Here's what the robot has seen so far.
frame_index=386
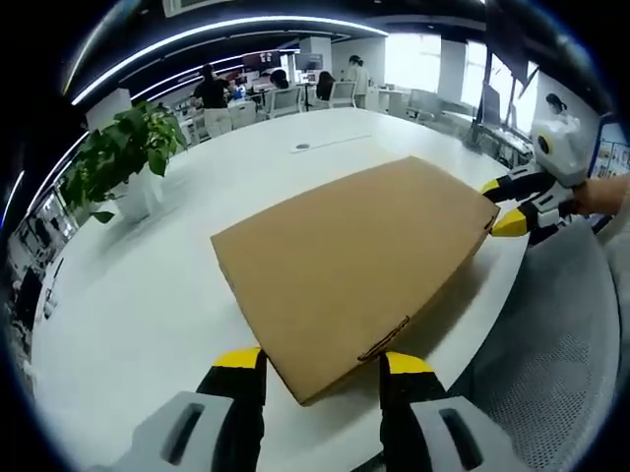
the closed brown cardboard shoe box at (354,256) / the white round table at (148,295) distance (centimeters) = 32
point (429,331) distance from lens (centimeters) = 19
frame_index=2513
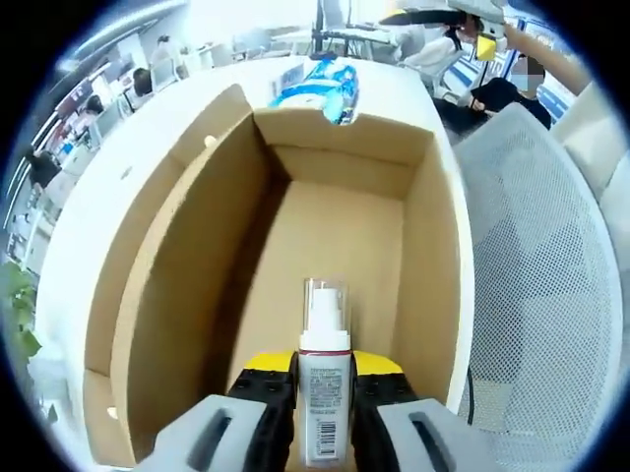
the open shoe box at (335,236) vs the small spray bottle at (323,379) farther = open shoe box
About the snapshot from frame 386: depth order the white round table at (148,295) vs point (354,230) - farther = white round table at (148,295)
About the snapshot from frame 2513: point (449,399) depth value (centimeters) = 6
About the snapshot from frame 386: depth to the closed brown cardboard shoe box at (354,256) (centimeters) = 14
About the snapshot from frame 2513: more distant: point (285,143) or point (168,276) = point (285,143)
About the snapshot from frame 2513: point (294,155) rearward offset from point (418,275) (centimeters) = 4
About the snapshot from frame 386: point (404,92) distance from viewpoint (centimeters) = 320
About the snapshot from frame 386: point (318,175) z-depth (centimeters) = 42
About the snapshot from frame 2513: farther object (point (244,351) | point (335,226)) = point (335,226)
